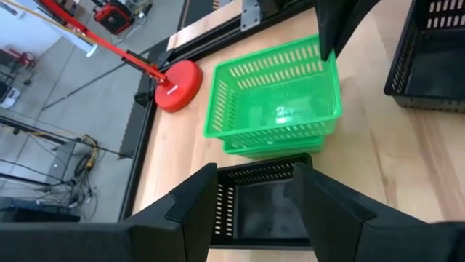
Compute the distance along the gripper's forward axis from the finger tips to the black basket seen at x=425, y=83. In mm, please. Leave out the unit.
225
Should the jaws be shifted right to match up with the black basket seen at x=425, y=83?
yes
